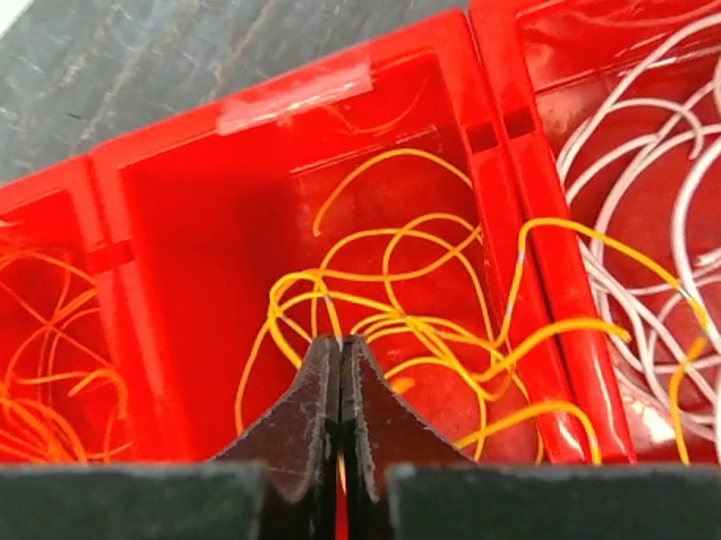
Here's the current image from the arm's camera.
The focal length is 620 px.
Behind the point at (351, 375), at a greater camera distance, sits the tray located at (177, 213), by 4 inches.
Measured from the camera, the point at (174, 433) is 7 inches away.
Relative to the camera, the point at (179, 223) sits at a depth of 8 inches.
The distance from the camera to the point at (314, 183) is 10 inches.
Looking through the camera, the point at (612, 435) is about 6 inches away.
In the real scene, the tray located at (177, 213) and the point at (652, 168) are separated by 6 inches, point to point.
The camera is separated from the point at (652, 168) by 8 inches.
